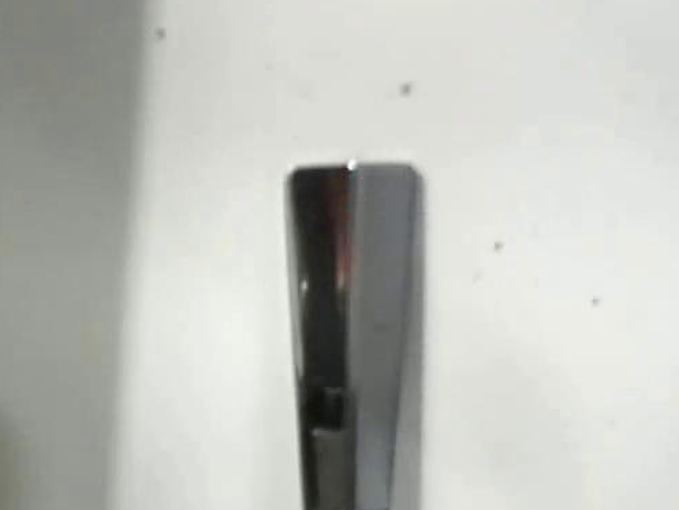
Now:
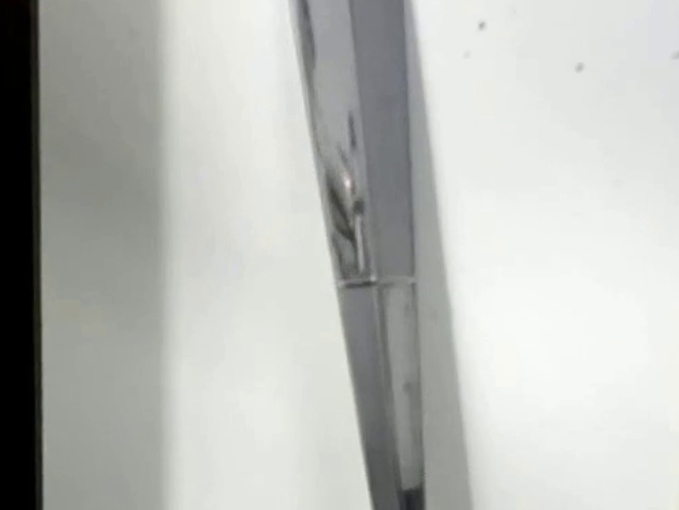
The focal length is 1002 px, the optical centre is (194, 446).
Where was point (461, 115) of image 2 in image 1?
[462, 339]
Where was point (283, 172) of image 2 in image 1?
[260, 382]
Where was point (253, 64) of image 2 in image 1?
[238, 264]
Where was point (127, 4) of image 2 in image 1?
[98, 182]
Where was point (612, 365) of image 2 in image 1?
out of view
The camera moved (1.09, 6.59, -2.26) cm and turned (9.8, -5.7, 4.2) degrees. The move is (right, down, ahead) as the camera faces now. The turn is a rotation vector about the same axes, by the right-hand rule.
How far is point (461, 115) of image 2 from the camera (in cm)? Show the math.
In image 1: (462, 339)
Lens distortion: small
Without the rotation = (462, 339) rotated by (-9.8, 5.7, -4.2) degrees = (568, 487)
Disparity in y = 487 - 115 = 372 px
Pixels from centre = 487 - 446 = 41 px
Depth = (focal length * move down - pixels from centre * move ahead) / disparity = (1002 * 6.59 - 41 * (-2.26)) / 372 = (6603.18 - (-92.66)) / 372 = 6695.84 / 372 = 18.0 cm
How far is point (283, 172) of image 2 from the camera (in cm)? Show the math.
In image 1: (260, 382)
Lens distortion: small
Without the rotation = (260, 382) rotated by (-9.8, 5.7, -4.2) degrees = (363, 546)
Disparity in y = 546 - 172 = 374 px
Pixels from centre = 546 - 446 = 100 px
Depth = (focal length * move down - pixels from centre * move ahead) / disparity = (1002 * 6.59 - 100 * (-2.26)) / 374 = (6603.18 - (-226)) / 374 = 6829.18 / 374 = 18.3 cm
